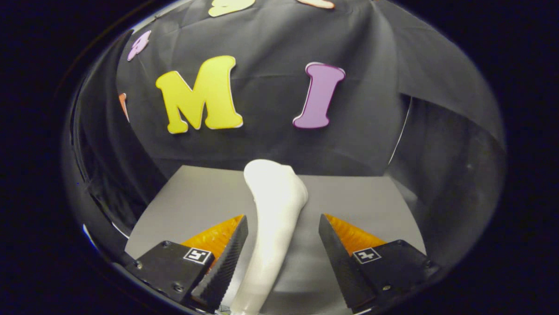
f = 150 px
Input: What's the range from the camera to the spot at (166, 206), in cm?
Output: About 21.0cm from the camera.
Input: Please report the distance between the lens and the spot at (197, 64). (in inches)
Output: The camera is 13.8in from the spot at (197, 64).
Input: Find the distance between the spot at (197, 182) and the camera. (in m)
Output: About 0.278m.
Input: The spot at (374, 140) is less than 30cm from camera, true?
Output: no
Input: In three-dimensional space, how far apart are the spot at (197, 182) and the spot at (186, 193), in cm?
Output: Close to 4.0cm.
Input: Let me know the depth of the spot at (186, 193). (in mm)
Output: Somewhere near 246mm.
